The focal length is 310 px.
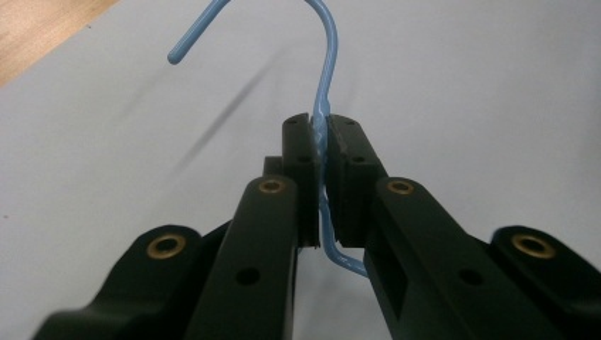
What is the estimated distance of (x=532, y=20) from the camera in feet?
0.630

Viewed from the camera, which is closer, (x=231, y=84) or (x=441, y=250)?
(x=441, y=250)

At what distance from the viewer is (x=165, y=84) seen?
157mm

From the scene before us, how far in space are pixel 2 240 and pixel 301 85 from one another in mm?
147

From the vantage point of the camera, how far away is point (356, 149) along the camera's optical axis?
0.092 meters

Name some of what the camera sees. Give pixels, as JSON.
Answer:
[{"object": "hook", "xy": [329, 64]}]

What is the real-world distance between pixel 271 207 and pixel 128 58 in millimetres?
140

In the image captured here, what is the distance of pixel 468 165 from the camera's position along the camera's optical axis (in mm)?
151

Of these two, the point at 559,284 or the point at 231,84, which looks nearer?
the point at 559,284

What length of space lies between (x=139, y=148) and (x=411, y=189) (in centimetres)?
12.3

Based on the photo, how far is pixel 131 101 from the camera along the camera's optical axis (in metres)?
0.152

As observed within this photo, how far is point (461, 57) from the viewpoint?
0.177 metres

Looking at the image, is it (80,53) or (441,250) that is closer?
(441,250)

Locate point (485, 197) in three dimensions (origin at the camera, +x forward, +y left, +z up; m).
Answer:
(0.145, -0.088, -0.013)

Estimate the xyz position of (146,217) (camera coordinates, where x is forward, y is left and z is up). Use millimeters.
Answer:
(132, 66, -20)

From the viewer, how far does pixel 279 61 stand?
167 mm

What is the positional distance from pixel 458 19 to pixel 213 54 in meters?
0.150

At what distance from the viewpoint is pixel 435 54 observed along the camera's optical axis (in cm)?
17.7
